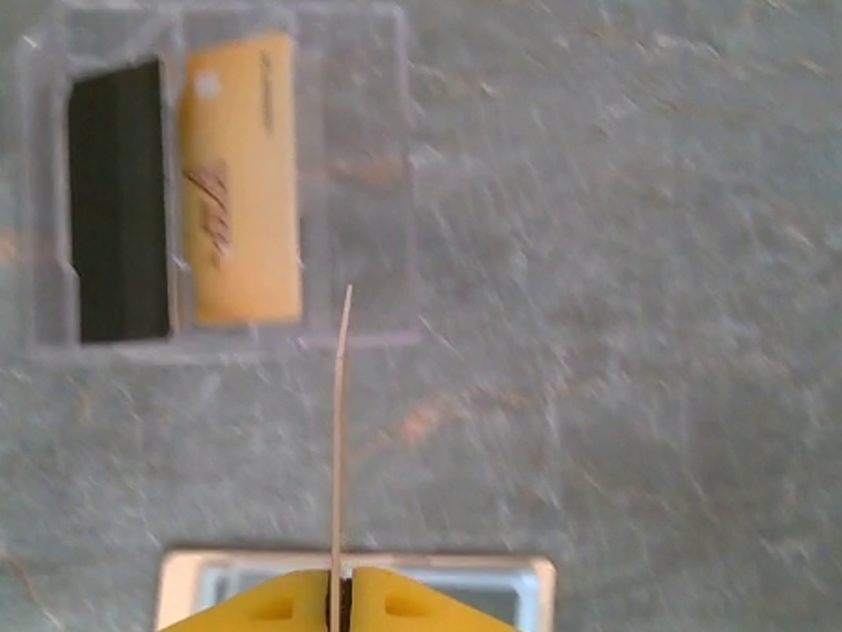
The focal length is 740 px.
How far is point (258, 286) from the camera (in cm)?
21.9
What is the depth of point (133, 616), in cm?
25.3
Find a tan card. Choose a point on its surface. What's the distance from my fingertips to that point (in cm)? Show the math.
Where the fingertips would meet: at (337, 610), depth ≈ 9.4 cm
Tan card: at (239, 99), depth ≈ 22.1 cm
Forward = object depth - fingertip depth = 22.1 - 9.4 = 12.7 cm
Right of the fingertips ≈ -2.8 cm
Down from the fingertips ≈ -10.7 cm
Distance = √(forward² + right² + down²) = √(12.7² + (-2.8)² + (-10.7)²) = 16.8 cm
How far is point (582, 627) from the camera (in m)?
0.308
